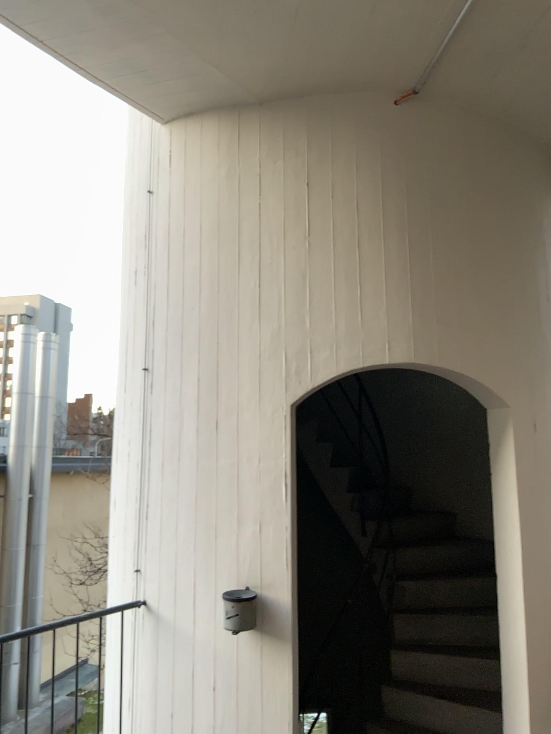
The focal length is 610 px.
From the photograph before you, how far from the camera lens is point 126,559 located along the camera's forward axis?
10.6 feet

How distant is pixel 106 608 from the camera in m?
2.98

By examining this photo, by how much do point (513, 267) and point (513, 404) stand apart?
28.7 inches

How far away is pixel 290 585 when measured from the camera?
2734 millimetres

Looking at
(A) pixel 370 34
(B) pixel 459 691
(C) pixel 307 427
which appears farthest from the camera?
(C) pixel 307 427

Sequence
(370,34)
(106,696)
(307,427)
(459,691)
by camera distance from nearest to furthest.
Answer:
(370,34), (106,696), (459,691), (307,427)

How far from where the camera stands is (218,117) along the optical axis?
3262mm

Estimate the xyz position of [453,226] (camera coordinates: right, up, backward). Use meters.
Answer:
(0.89, 0.66, -3.06)

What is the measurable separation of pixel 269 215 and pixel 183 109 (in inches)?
32.3

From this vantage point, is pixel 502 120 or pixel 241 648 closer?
pixel 241 648

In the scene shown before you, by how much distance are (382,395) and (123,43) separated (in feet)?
10.2

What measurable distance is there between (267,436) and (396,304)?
0.87 meters

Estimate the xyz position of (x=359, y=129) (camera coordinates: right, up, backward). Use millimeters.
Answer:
(419, 1143, -3051)

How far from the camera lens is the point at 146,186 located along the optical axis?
11.8ft

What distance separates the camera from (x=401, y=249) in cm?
297

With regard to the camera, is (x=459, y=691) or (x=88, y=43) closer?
(x=88, y=43)

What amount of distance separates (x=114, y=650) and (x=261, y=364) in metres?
1.69

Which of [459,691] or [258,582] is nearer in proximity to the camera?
[258,582]

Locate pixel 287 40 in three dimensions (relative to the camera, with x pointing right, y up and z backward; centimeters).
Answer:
(5, 138, -265)

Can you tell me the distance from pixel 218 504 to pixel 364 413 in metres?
1.92

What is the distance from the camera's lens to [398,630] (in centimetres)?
403

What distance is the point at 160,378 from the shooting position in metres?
3.27

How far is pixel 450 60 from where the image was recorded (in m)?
2.81
